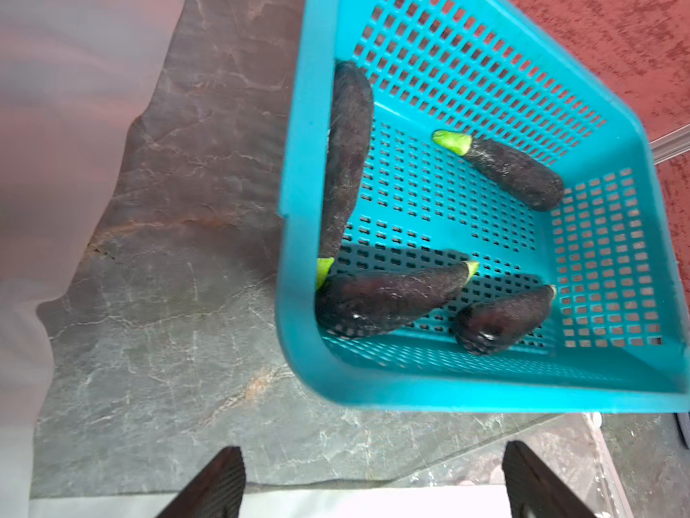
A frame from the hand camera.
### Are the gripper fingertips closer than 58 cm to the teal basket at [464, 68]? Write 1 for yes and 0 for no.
1

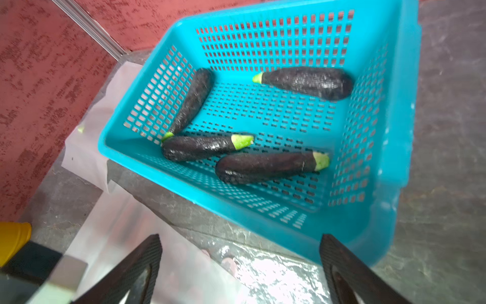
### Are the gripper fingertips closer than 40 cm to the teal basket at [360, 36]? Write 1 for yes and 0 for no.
1

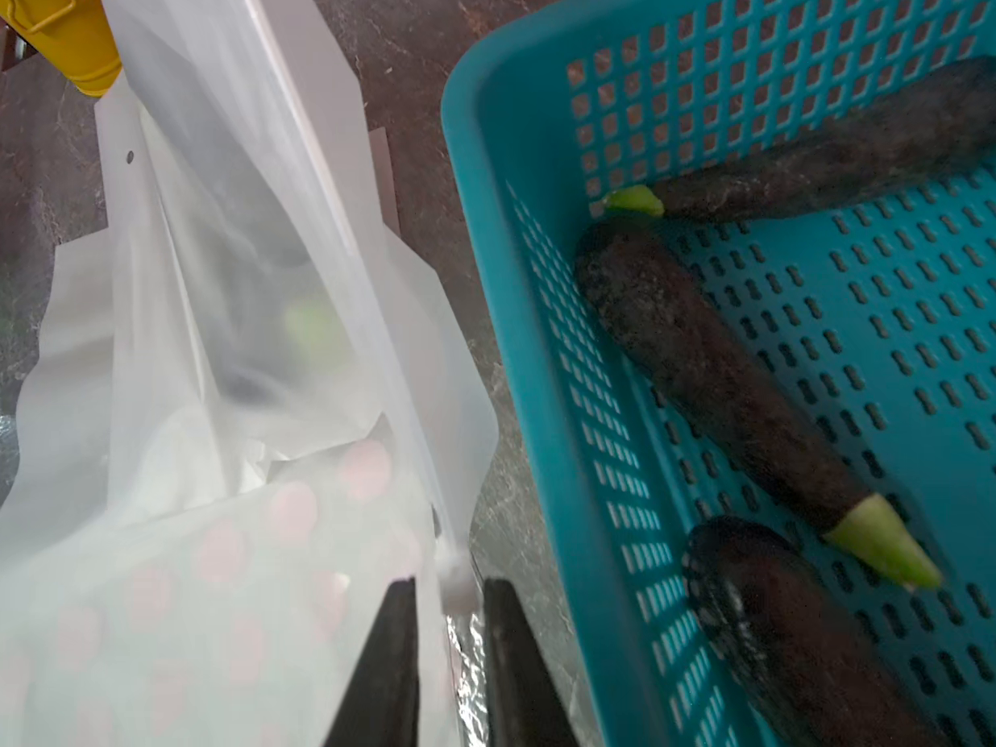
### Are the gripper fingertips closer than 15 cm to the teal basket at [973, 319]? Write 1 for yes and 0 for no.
0

